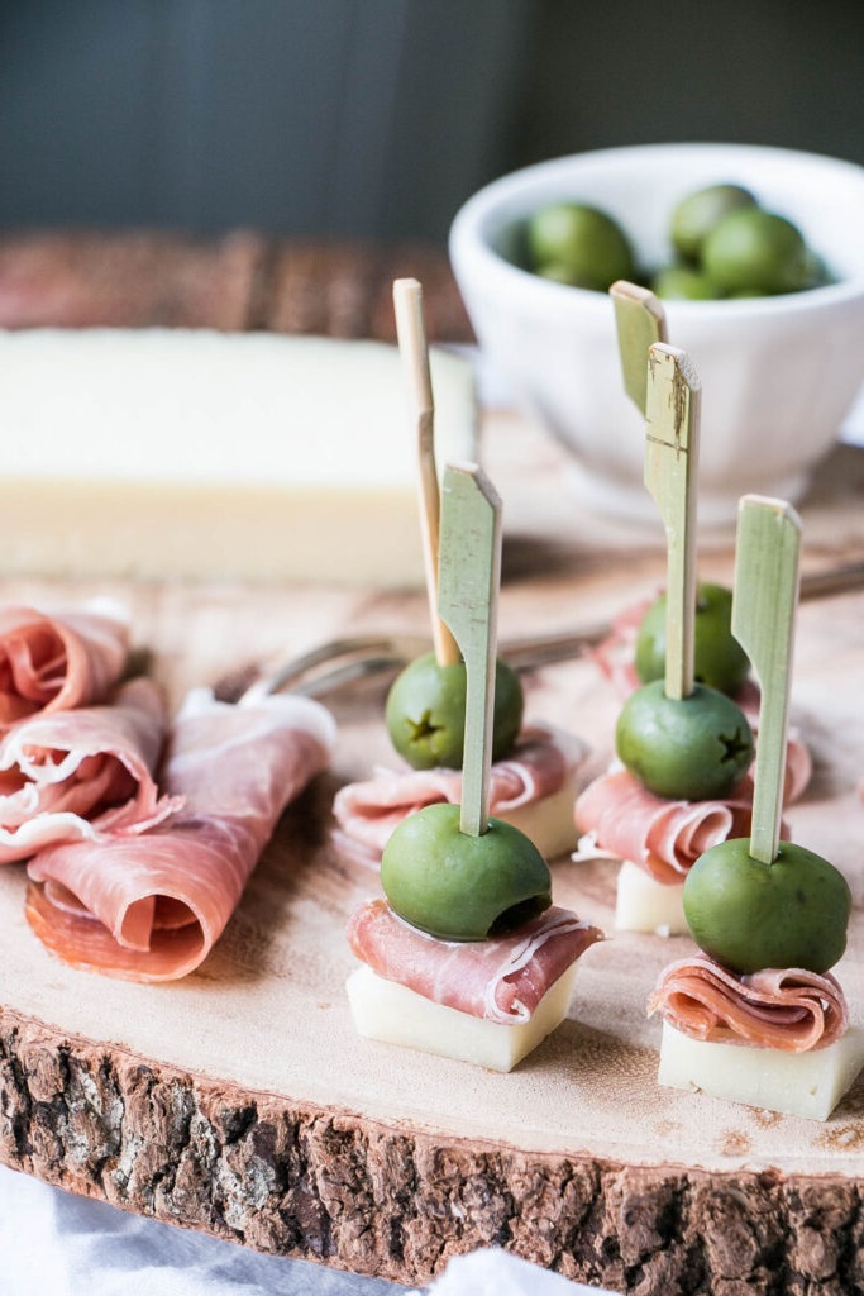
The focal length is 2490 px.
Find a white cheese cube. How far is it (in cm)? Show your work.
Position in the image: (450, 1025)
Endpoints: (353, 1013), (552, 1030)
Size in the image = √((552 - 353)² + (1030 - 1013)²) = 200 px
Physical size ≈ 2.9 cm
Depth = focal length × physical size / size in the image = 2490 × 2.9 / 200 = 36.1 cm
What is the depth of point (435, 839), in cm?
34.9
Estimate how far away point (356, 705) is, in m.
0.46
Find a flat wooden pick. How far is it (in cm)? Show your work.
Position in the image: (424, 447)
Endpoints: (406, 279), (444, 665)
Size in the image = √((444 - 406)² + (665 - 279)²) = 388 px
Physical size ≈ 5.8 cm
Depth = focal length × physical size / size in the image = 2490 × 5.8 / 388 = 37.2 cm
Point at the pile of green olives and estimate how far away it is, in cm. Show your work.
Position in the image: (696, 238)
Endpoints: (525, 244), (820, 262)
Size in the image = √((820 - 525)² + (262 - 244)²) = 296 px
Physical size ≈ 6.0 cm
Depth = focal length × physical size / size in the image = 2490 × 6.0 / 296 = 50.5 cm
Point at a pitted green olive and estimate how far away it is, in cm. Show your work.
Position in the image: (463, 876)
Endpoints: (381, 859), (550, 895)
Size in the image = √((550 - 381)² + (895 - 859)²) = 173 px
Physical size ≈ 2.4 cm
Depth = focal length × physical size / size in the image = 2490 × 2.4 / 173 = 34.5 cm
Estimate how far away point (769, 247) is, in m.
0.49
